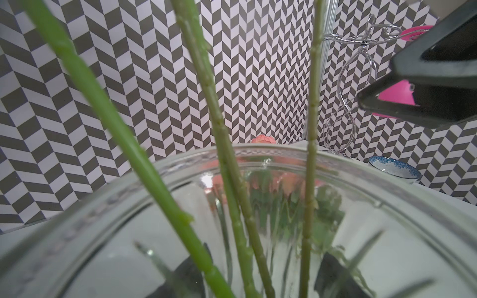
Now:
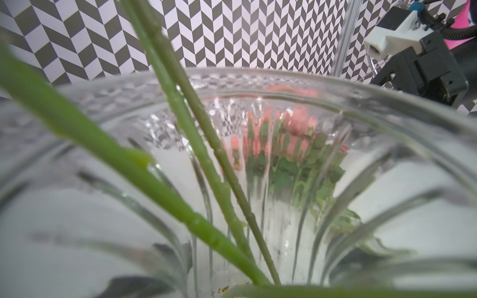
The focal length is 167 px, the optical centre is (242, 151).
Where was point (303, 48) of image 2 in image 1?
[282, 83]
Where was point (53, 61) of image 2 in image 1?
[23, 105]
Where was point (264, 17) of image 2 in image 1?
[243, 58]
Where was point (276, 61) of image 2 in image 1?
[258, 95]
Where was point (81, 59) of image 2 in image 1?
[56, 102]
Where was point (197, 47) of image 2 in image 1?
[180, 86]
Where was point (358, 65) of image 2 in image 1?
[331, 99]
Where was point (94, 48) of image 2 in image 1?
[72, 91]
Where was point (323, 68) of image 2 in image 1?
[302, 100]
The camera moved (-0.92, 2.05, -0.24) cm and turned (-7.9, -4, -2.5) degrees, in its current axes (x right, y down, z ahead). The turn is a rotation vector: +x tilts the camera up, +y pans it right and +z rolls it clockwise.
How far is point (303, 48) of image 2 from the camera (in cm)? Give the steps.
In image 1: (282, 83)
Lens distortion: small, but non-square pixels can throw off triangulation
Depth by eye ≈ 59.1 cm
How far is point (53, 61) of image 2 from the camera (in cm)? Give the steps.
In image 1: (23, 105)
Lens distortion: small, but non-square pixels can throw off triangulation
Depth by eye ≈ 28.4 cm
